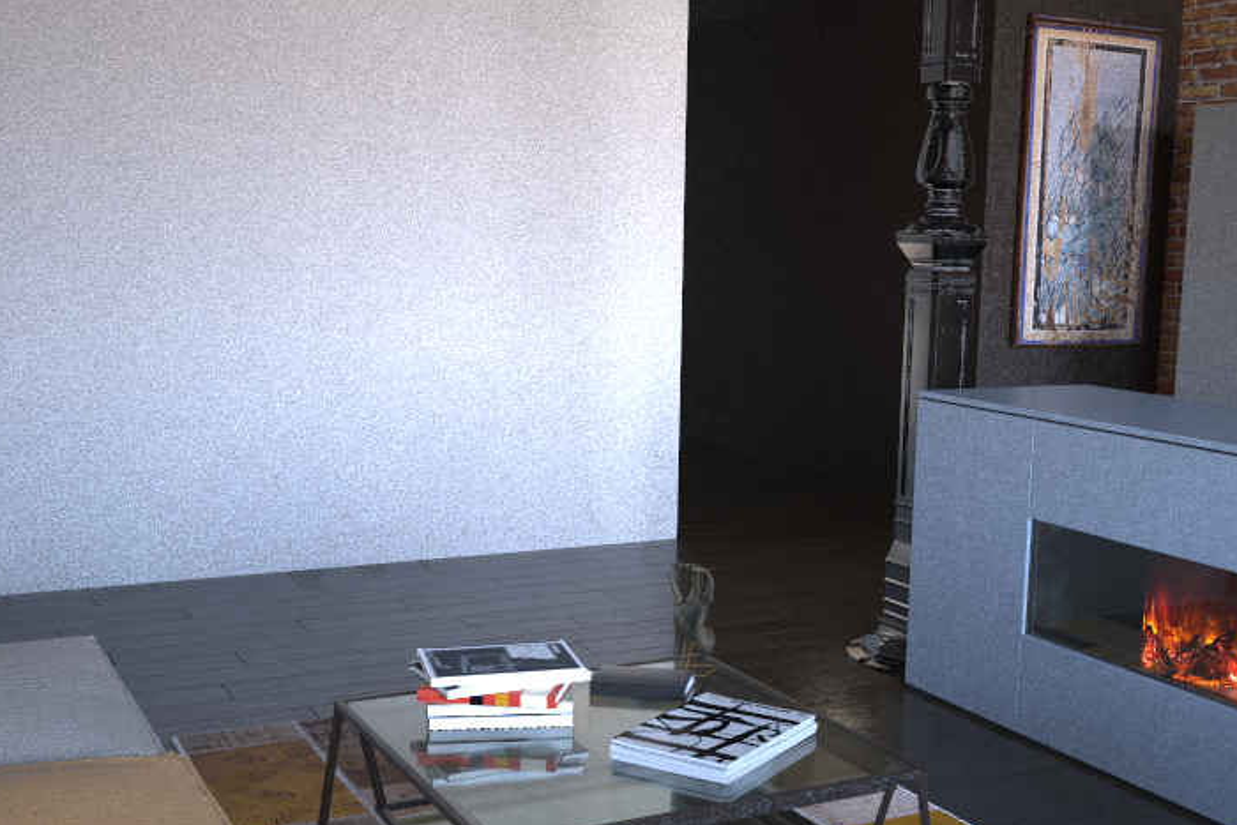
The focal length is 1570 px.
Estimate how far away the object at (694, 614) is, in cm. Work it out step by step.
Endpoints: (686, 562), (697, 667)
Real span ≈ 20.4 cm
Span in the image = √((697 − 686)² + (667 − 562)²) = 106 px
Depth = focal length × real span / span in the image = 1570 × 20.4 / 106 = 302.2 cm
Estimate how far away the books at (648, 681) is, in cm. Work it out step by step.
Endpoints: (590, 679), (694, 685)
Real span ≈ 19.5 cm
Span in the image = √((694 − 590)² + (685 − 679)²) = 104 px
Depth = focal length × real span / span in the image = 1570 × 19.5 / 104 = 294.4 cm
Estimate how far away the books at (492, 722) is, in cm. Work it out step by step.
Endpoints: (428, 724), (573, 720)
Real span ≈ 25.8 cm
Span in the image = √((573 − 428)² + (724 − 720)²) = 145 px
Depth = focal length × real span / span in the image = 1570 × 25.8 / 145 = 279.4 cm
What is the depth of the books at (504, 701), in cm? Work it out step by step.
Endpoints: (419, 701), (571, 697)
Real span ≈ 27.0 cm
Span in the image = √((571 − 419)² + (701 − 697)²) = 152 px
Depth = focal length × real span / span in the image = 1570 × 27.0 / 152 = 278.9 cm
